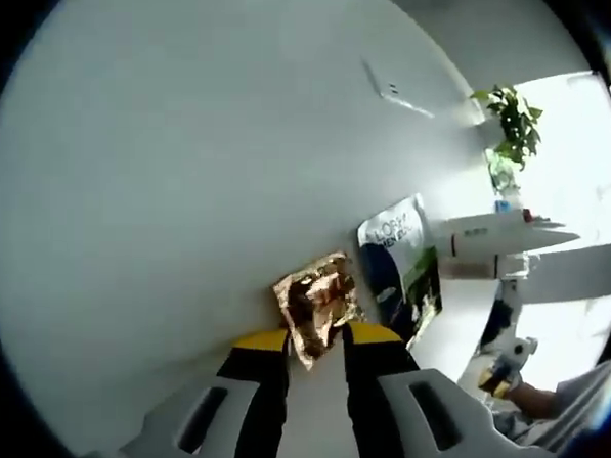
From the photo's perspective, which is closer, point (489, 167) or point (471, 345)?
point (471, 345)

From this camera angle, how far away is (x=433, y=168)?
254 mm

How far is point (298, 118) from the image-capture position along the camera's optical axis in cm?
13.9

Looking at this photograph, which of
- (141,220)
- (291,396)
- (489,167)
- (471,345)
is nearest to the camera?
(141,220)

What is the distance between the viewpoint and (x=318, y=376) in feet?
0.431

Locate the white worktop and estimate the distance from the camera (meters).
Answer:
(169, 184), 0.094 meters

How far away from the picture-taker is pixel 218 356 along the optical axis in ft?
0.325

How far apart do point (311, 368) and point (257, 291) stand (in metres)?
0.070

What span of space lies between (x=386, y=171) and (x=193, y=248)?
170 millimetres

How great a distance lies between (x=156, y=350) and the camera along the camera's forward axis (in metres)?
0.081

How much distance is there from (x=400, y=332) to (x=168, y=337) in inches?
7.40

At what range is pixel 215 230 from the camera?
4.19 inches

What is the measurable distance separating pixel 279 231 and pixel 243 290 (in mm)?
40

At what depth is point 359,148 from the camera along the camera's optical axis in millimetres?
170

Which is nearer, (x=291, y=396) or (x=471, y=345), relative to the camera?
(x=291, y=396)

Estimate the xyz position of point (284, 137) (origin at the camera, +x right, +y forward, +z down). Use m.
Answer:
(-0.014, 0.132, -0.059)

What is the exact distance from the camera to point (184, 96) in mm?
97

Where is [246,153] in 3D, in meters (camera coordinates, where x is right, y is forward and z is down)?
(-0.035, 0.118, -0.043)

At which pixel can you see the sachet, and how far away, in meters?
(315, 305), 0.127 meters

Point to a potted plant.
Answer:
[512,128]
